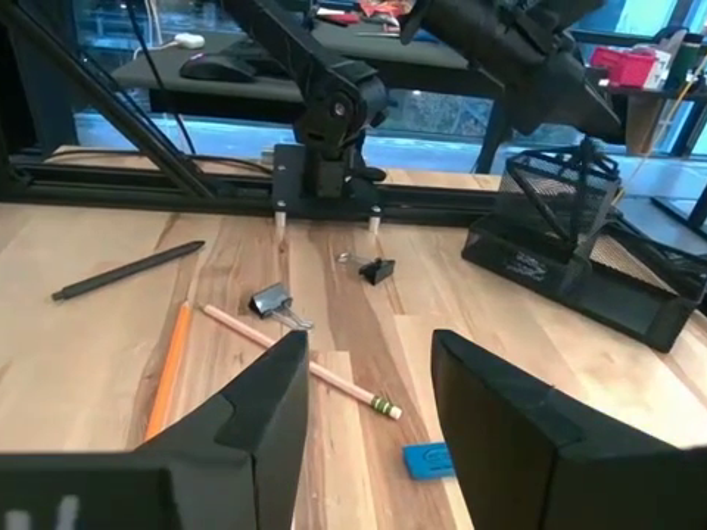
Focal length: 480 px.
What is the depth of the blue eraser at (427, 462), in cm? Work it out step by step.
True size ~ 2.1 cm
Endpoints: (425, 443), (430, 480)
Size in the image = sqrt((430 - 425)**2 + (480 - 443)**2) = 37 px
Distance = focal length * true size / size in the image = 480 * 2.1 / 37 = 27.2 cm
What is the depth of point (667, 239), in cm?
255.2
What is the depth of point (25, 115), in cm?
218.2
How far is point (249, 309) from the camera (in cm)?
39.7
